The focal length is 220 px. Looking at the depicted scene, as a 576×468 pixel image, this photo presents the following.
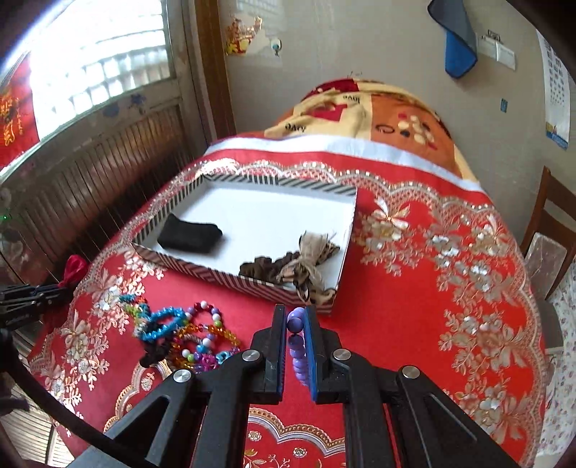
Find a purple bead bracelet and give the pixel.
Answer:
(298, 346)

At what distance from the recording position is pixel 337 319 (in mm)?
233

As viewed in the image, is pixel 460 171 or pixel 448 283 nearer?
pixel 448 283

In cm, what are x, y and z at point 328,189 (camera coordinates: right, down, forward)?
(6.7, -11.5, 36.9)

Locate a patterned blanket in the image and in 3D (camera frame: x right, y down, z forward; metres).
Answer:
[378,112], at (0.246, -0.398, 0.486)

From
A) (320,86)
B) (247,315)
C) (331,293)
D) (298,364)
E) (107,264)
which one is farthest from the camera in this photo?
(320,86)

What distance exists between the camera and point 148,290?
0.904 ft

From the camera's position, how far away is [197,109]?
0.631 meters

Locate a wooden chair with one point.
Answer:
(551,230)

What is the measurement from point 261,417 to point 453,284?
11.34 inches

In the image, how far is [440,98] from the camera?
1.459 feet

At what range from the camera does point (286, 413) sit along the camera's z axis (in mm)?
168

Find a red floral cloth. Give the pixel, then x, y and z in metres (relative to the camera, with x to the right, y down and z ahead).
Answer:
(450, 288), at (0.218, 0.045, 0.242)

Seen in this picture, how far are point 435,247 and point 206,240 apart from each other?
349mm

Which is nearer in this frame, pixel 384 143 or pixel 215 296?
pixel 215 296

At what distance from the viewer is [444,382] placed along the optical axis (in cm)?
16.3

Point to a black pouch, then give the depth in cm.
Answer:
(189, 236), 30.6 cm

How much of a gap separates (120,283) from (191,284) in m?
0.148

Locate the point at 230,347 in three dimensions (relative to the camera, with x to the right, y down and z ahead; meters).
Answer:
(-0.063, 0.097, 0.214)

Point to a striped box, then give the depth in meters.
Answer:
(230, 279), 0.248 meters

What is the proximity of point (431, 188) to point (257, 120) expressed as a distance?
0.695 m

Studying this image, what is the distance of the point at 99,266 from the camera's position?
32.0cm

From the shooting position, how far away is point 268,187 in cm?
40.9
